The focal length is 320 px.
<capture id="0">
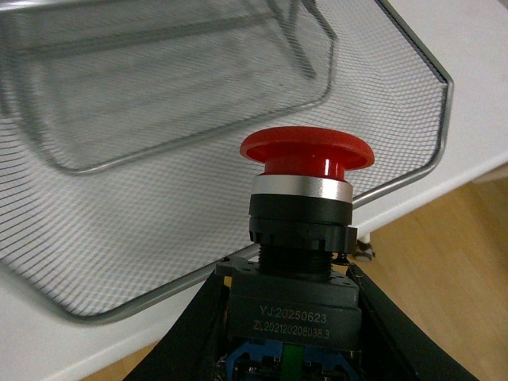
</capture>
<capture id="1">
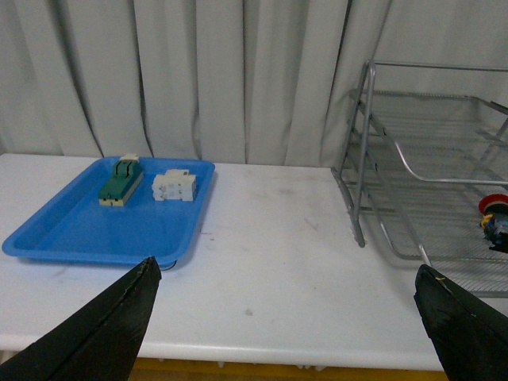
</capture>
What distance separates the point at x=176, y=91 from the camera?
Around 64.7 centimeters
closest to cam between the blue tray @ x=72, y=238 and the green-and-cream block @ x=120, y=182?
The blue tray
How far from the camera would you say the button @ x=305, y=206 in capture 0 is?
Around 7.9 centimeters
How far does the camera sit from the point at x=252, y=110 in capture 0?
Around 30.1 centimeters
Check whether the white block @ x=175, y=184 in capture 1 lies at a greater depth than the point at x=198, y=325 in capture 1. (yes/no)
Yes
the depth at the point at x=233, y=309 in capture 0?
Around 7.7 centimeters
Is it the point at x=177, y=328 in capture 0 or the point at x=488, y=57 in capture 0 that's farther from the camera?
The point at x=488, y=57 in capture 0
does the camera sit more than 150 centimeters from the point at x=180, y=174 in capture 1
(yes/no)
No
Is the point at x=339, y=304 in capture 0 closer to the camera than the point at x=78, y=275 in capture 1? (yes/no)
Yes
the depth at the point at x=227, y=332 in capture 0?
Around 7.7 centimeters
